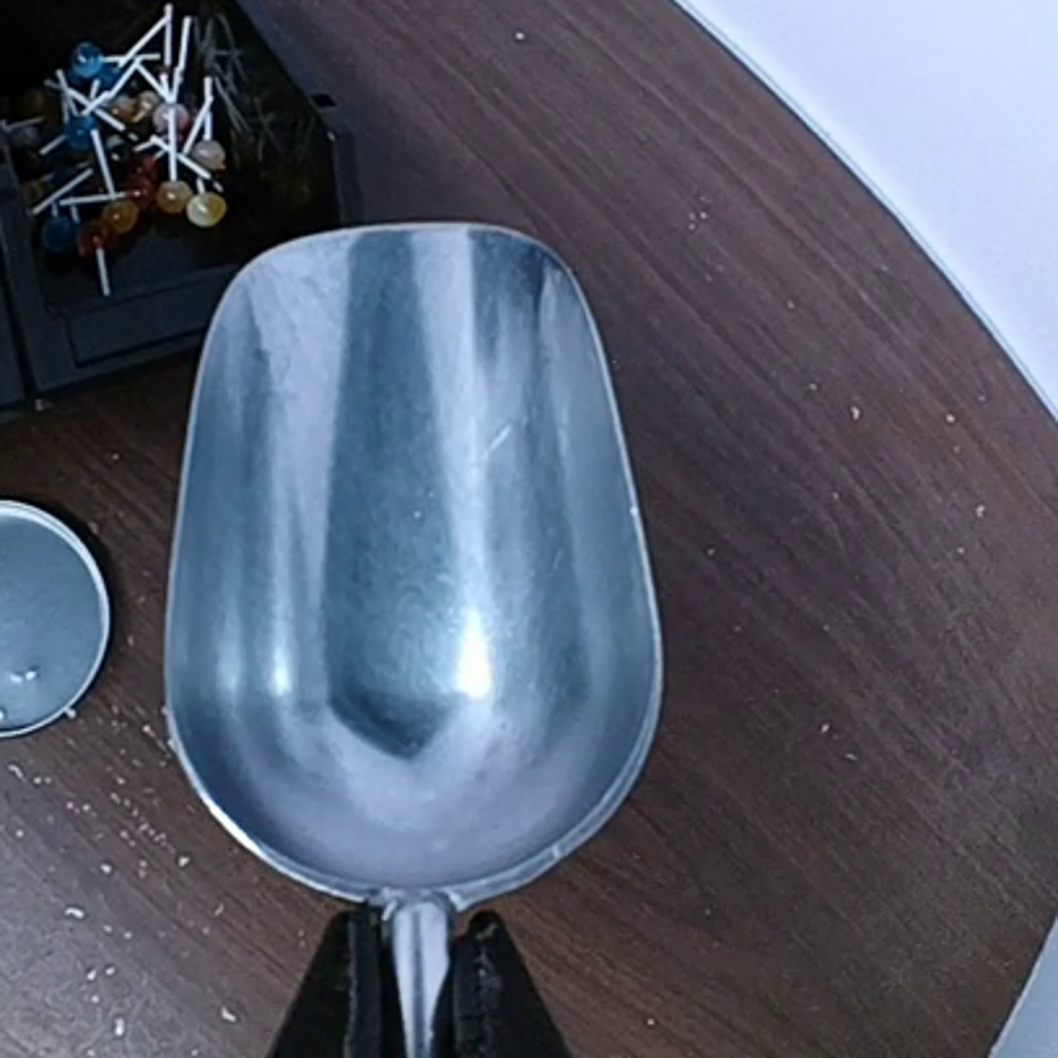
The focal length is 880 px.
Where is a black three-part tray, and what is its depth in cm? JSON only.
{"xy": [42, 340], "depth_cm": 24.6}
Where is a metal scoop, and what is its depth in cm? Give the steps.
Pixel: (418, 649)
Edges: (167, 665), (659, 665)
Apparent size = 659 − 167 = 492 px
Actual size ≈ 6.0 cm
Depth = focal length × actual size / apparent size = 880 × 6.0 / 492 = 10.7 cm
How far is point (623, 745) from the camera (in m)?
0.099
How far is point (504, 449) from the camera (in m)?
0.127
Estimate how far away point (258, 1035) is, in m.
0.283
